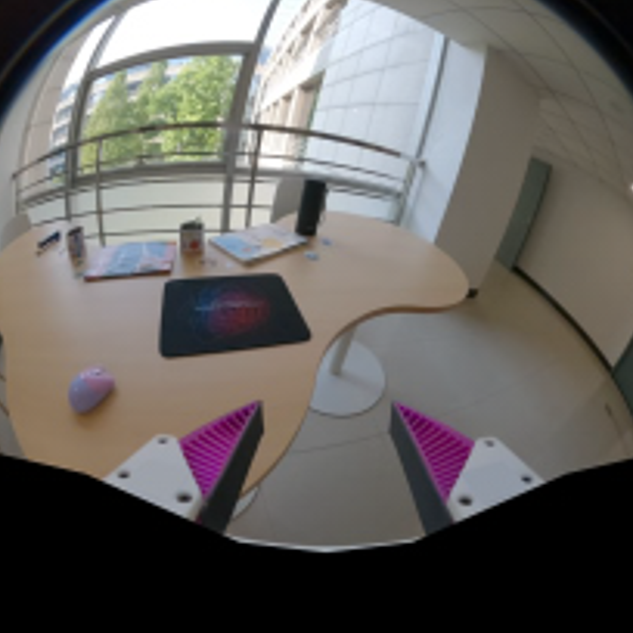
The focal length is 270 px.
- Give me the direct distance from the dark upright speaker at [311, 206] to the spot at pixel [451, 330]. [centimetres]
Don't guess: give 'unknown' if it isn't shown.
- The distance of the dark upright speaker at [311, 206] from the spot at pixel [451, 330] is about 167.2 centimetres.
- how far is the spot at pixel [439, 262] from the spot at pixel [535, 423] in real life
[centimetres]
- The straight-line distance between the spot at pixel [535, 423] and the spot at pixel [439, 262] is 144.2 centimetres.
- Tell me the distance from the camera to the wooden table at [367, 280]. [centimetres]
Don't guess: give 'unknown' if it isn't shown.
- The wooden table at [367, 280] is at a depth of 78.3 centimetres.
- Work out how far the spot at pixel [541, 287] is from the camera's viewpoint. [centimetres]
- From the viewpoint of this photo, the spot at pixel [541, 287] is 342.7 centimetres away.
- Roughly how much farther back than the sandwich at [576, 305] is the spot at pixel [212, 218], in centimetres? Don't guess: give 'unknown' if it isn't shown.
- unknown
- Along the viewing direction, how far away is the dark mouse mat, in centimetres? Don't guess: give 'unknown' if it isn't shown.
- The dark mouse mat has a depth from the camera of 55.7 centimetres.
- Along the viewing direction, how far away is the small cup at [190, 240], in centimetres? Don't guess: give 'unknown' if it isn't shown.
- By my estimate, the small cup at [190, 240] is 66.6 centimetres from the camera.
